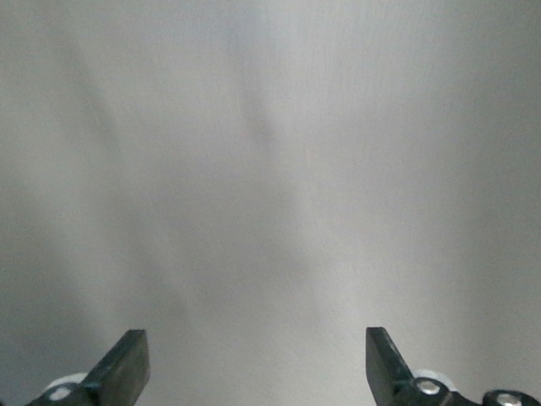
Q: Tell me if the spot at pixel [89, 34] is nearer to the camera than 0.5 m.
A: Yes.
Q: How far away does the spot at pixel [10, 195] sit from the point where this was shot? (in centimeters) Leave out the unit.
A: 24.7
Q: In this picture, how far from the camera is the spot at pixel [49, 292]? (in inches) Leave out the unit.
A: 10.5
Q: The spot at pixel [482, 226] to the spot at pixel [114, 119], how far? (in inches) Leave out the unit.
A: 10.2
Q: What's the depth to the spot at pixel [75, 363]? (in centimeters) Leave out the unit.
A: 28.5
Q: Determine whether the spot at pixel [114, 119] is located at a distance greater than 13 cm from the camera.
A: Yes.
